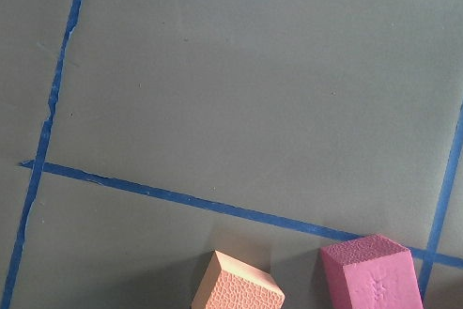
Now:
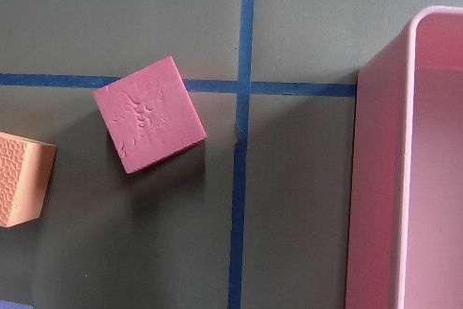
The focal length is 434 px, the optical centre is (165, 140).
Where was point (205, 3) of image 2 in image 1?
[413, 182]
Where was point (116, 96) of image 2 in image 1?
[361, 272]
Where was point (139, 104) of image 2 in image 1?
[378, 282]
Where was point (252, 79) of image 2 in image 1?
[437, 251]
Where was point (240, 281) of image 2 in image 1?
out of view
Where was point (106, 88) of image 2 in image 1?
[354, 265]
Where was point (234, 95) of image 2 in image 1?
[420, 261]
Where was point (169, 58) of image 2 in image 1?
[408, 251]
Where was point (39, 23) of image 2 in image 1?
[273, 171]
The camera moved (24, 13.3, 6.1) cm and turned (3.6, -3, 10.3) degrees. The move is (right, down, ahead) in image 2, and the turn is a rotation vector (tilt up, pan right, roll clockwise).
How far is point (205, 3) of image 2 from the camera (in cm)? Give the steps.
In image 1: (413, 182)
Lens distortion: small
Corrected for the turn = (413, 182) rotated by (-3.6, 3, -10.3) degrees = (452, 162)
Disparity in x = 452 − 205 = 247 px
Pixels from centre = 452 − 165 = 287 px
Depth = (focal length × move right − pixels from centre × move ahead) ÷ disparity = (434 × 24 − 287 × 6.1) ÷ 247 = (10416 − 1750.7) ÷ 247 = 8665.3 ÷ 247 = 35.1 cm
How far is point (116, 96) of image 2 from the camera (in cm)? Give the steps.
In image 1: (361, 272)
Lens distortion: small
Corrected for the turn = (361, 272) rotated by (-3.6, 3, -10.3) degrees = (417, 265)
Disparity in x = 417 − 116 = 301 px
Pixels from centre = 417 − 165 = 252 px
Depth = (focal length × move right − pixels from centre × move ahead) ÷ disparity = (434 × 24 − 252 × 6.1) ÷ 301 = (10416 − 1537.2) ÷ 301 = 8878.8 ÷ 301 = 29.5 cm
